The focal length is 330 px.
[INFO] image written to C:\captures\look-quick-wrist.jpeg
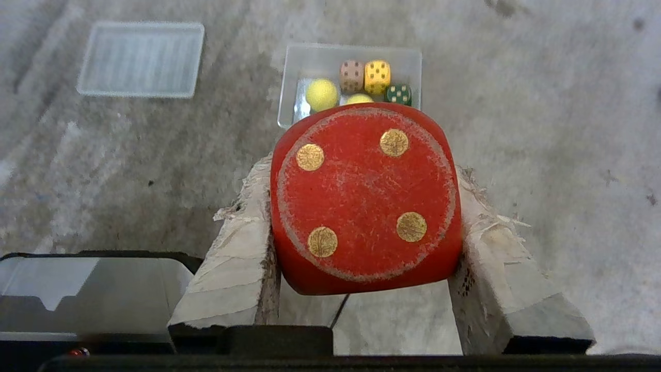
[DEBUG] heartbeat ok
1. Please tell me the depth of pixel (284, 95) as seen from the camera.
71.6 centimetres.
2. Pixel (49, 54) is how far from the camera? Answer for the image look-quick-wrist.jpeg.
78.0 centimetres.
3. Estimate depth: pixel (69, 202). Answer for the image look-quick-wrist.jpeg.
70.1 centimetres.
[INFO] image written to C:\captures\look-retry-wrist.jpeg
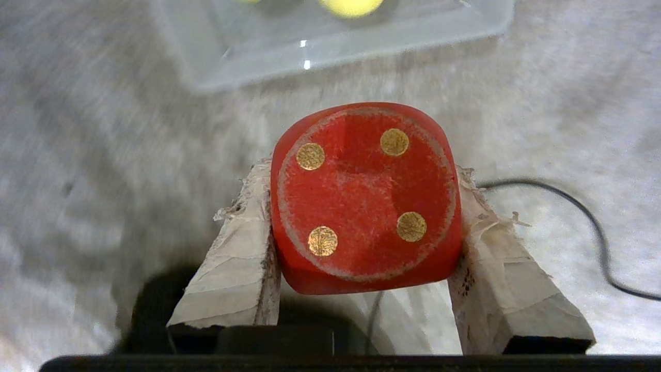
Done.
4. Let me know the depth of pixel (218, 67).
35.4 centimetres.
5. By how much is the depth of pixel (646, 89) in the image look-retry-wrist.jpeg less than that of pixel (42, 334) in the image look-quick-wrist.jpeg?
5.2 centimetres.
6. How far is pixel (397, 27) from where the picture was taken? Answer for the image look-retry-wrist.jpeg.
31.3 centimetres.
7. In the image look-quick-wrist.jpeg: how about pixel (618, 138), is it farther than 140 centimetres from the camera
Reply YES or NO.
NO.
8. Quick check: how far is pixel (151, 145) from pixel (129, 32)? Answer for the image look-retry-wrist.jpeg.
13.1 centimetres.
